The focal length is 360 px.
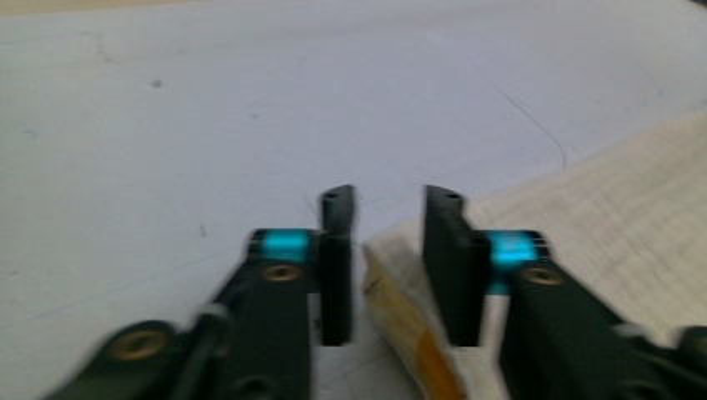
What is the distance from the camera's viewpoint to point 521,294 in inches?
2.57

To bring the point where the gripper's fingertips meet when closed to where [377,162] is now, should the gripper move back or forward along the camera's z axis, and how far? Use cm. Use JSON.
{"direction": "forward", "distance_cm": 6.1}

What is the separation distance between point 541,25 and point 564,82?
8.6cm

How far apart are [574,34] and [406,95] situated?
19.1 centimetres

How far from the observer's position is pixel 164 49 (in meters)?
0.214

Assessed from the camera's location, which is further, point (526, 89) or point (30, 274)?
point (526, 89)

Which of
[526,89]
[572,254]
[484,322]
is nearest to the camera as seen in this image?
[484,322]

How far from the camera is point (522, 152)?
19.2 cm

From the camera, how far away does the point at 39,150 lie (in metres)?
0.155

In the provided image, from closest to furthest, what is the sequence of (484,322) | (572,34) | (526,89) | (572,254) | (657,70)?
(484,322)
(572,254)
(526,89)
(657,70)
(572,34)

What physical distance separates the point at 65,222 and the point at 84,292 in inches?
1.30

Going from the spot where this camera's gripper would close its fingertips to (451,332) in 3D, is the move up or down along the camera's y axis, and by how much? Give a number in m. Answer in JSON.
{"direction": "down", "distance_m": 0.023}

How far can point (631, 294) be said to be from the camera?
144mm

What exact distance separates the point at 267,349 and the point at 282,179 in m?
0.115

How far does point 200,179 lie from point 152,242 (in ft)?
0.111

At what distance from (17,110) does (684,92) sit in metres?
0.404

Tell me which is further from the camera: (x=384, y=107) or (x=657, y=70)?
(x=657, y=70)

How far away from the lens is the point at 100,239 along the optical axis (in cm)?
13.2

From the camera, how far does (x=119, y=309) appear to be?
0.386 ft

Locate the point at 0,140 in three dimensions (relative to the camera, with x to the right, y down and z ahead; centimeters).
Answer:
(-15.3, -2.6, 15.6)

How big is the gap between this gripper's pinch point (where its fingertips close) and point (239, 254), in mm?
58

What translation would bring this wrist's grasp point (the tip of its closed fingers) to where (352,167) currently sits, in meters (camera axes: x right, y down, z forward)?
(-0.010, -0.023, 0.057)

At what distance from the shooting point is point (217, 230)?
0.140 m

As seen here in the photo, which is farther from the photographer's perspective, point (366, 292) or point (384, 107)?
point (384, 107)

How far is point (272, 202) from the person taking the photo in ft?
0.499

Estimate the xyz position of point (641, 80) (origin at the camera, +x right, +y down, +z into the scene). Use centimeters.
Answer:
(20.7, -8.6, 25.9)

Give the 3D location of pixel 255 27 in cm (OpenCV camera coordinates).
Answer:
(-6.6, -11.6, 24.2)
